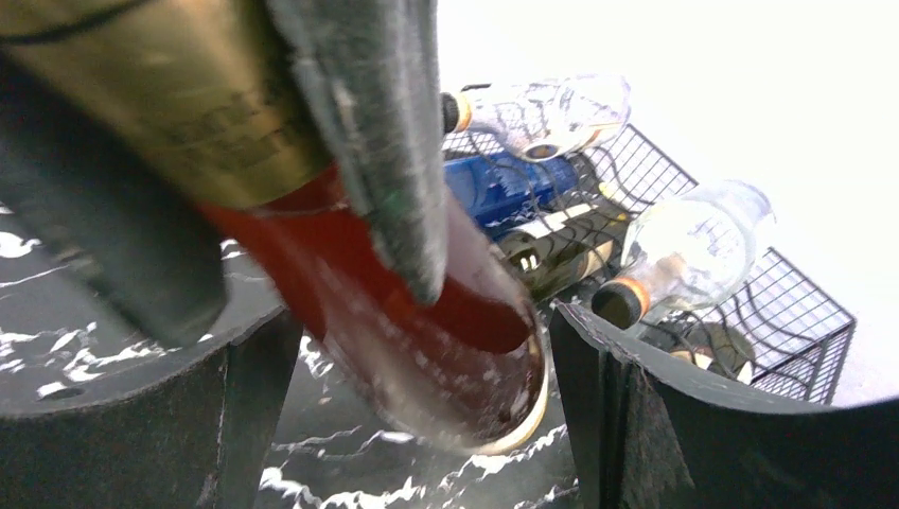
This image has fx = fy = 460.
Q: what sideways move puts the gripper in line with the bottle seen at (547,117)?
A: The left/right gap between the gripper fingers and the bottle seen at (547,117) measures 9.5 cm to the right.
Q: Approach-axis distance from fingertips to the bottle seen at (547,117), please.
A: The remaining forward travel before the fingers are even with the bottle seen at (547,117) is 26.5 cm.
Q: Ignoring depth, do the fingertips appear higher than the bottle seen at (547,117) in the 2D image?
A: No.
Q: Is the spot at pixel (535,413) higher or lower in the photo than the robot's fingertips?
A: The spot at pixel (535,413) is lower in the photo.
